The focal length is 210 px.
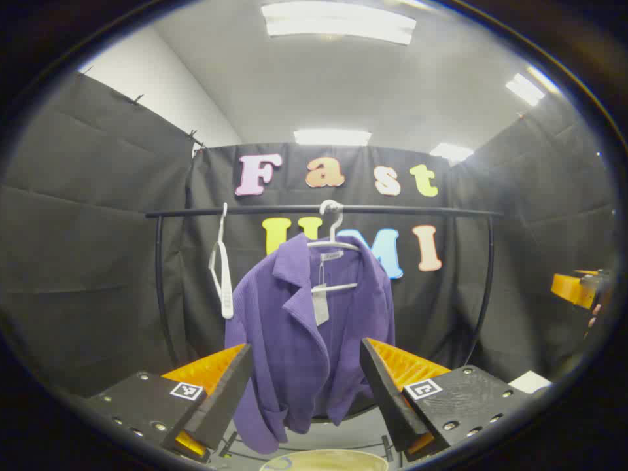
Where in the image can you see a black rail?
(405, 211)

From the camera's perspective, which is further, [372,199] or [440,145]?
[440,145]

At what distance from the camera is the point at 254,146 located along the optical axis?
1444 mm

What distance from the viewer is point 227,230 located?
123.0cm

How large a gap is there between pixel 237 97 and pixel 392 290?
10.891 ft

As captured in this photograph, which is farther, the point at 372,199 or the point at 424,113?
the point at 424,113

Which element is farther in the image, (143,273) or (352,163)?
(352,163)

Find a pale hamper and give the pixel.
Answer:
(326, 462)

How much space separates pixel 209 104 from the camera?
208.2cm

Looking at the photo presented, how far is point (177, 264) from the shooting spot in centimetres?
104.7

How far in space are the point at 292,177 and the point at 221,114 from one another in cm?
242.8

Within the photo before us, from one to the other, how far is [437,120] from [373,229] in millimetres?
3012

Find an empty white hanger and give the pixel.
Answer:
[222, 275]

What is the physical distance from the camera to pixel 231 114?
272.2cm

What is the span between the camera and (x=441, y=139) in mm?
3020

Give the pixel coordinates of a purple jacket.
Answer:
(310, 333)

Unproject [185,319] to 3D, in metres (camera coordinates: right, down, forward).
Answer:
(-0.794, 0.598, 1.026)

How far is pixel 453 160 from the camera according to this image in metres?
1.358

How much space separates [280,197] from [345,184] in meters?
0.449

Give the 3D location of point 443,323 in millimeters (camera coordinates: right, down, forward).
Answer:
(879, 657, 1087)

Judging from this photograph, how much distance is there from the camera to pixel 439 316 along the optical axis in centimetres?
110.2
